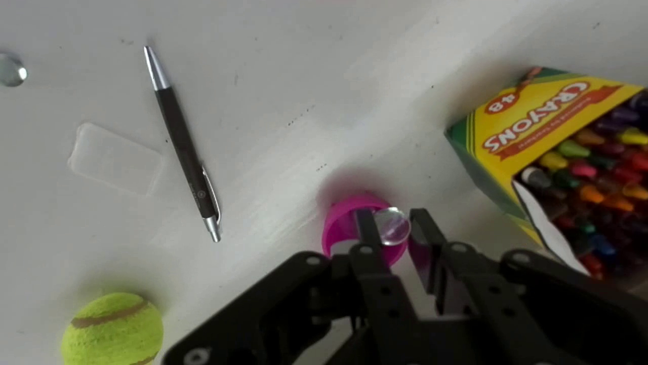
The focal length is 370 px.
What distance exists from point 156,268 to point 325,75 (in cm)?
19.4

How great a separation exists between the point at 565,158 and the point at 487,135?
5.1 cm

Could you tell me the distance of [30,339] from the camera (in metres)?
0.306

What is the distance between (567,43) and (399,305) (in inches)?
9.44

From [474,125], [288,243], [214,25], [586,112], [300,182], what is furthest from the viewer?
[288,243]

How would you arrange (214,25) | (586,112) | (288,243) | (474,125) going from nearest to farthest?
(586,112) → (214,25) → (474,125) → (288,243)

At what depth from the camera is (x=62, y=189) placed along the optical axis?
25.4cm

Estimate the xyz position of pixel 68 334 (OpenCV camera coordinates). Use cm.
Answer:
(-17.5, 10.2, 25.2)

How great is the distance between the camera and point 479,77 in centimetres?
24.8

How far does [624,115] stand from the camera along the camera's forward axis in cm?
17.3

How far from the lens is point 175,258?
285 millimetres

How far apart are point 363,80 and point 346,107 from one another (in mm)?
20

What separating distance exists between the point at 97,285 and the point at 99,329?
0.053 meters

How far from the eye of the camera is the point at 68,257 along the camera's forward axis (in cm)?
27.6

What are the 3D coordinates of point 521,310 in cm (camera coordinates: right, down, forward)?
(4.7, 3.1, 9.0)

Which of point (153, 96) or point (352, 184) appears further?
point (352, 184)

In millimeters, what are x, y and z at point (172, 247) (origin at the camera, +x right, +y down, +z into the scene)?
(-116, 48, 281)

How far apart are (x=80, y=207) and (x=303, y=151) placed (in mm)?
161

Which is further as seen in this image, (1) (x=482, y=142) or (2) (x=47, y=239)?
(2) (x=47, y=239)

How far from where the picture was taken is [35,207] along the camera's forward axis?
10.13 inches

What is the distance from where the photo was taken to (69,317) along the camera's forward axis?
300mm

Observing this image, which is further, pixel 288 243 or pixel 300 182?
pixel 288 243

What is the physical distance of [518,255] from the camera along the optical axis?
122 millimetres
